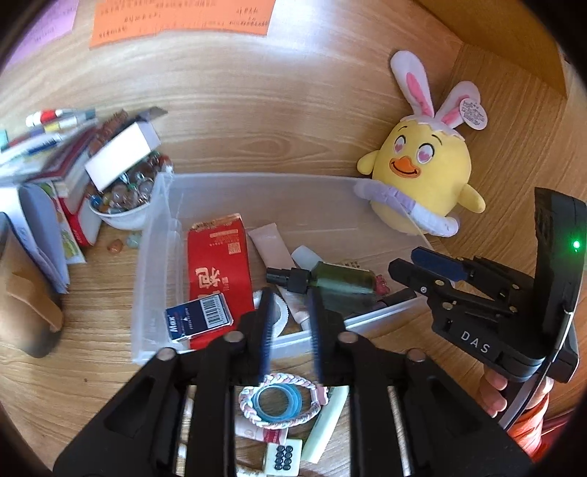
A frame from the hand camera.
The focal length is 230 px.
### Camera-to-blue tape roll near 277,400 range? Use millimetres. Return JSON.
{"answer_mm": 142}

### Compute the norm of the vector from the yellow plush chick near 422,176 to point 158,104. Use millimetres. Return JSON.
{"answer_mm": 333}

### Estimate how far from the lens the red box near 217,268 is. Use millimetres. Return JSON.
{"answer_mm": 183}

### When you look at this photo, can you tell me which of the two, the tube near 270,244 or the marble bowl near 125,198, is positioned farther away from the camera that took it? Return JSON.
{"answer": "tube"}

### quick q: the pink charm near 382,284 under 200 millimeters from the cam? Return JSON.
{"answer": false}

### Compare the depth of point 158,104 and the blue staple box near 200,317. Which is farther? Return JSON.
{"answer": "point 158,104"}

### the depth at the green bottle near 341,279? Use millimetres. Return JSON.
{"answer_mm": 181}

